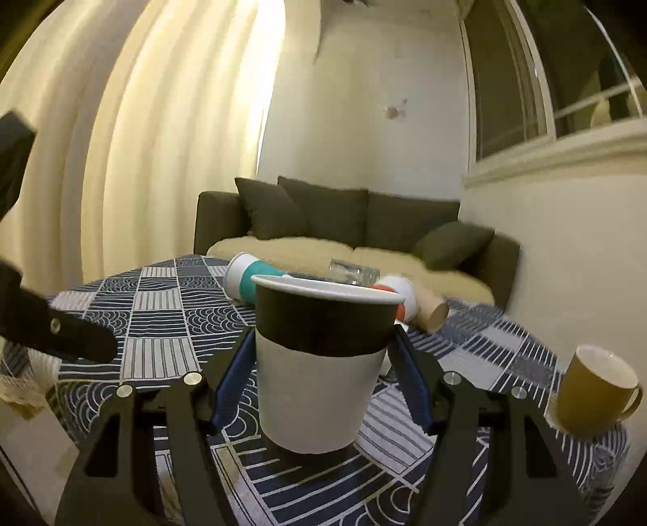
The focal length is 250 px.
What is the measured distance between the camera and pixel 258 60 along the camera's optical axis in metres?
1.264

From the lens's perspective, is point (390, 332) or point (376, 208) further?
point (376, 208)

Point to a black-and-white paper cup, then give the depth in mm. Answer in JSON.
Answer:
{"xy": [320, 364], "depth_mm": 87}

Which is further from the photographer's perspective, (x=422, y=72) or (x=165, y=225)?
(x=422, y=72)

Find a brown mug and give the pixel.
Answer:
(595, 389)

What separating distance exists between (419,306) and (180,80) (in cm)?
126.9

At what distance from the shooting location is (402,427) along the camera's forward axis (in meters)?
0.153

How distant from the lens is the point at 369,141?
139.0 cm

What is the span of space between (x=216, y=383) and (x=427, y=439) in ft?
0.511

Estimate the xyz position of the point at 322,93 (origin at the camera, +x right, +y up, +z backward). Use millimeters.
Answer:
(7, 1173, -1372)

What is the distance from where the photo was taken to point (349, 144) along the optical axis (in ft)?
4.644

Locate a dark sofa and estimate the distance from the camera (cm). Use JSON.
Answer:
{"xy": [364, 227], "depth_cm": 135.9}

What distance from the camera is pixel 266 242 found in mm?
1020

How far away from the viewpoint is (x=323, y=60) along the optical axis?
130.1 centimetres

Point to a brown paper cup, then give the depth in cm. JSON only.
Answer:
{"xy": [433, 312], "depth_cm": 31.0}

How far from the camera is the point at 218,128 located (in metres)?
1.166

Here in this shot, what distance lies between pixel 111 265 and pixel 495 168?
1.722m

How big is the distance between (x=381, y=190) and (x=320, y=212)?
417 millimetres

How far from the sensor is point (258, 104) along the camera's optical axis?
1.477 m

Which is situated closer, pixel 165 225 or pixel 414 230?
pixel 165 225

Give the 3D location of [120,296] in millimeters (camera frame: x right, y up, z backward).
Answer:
(-303, -43, -283)
